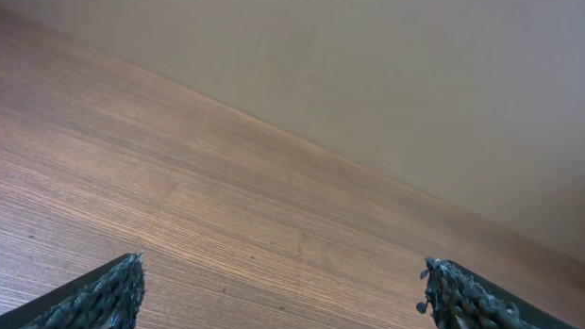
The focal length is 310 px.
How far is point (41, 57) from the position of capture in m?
0.453

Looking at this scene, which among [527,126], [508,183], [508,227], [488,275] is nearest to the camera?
[488,275]

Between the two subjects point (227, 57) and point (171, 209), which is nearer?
point (171, 209)

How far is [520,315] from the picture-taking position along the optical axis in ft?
0.205

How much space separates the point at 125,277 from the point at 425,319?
1.223 ft

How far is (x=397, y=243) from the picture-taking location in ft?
1.521

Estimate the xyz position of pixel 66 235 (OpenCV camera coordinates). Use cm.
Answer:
(-19.0, 6.0, 25.5)

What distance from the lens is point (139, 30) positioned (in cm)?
54.3

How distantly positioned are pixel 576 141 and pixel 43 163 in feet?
2.877

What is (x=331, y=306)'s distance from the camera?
314 mm

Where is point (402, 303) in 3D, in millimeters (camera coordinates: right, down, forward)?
(132, 166, 364)

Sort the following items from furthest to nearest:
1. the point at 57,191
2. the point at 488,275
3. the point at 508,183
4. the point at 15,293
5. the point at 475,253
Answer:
the point at 508,183 → the point at 475,253 → the point at 488,275 → the point at 57,191 → the point at 15,293

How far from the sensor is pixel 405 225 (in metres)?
0.520

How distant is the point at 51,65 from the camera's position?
44.8 cm

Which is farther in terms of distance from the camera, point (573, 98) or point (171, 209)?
point (573, 98)

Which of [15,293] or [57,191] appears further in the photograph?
[57,191]

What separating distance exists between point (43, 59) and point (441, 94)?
0.664 metres

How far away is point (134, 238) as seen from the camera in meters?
0.280

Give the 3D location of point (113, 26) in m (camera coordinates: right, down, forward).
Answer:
(-0.318, -0.245, 0.541)

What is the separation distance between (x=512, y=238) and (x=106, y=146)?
2.687ft

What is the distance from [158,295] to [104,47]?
1.664ft

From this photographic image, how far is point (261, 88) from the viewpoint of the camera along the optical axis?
585 mm

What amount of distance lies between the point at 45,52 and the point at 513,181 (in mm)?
910
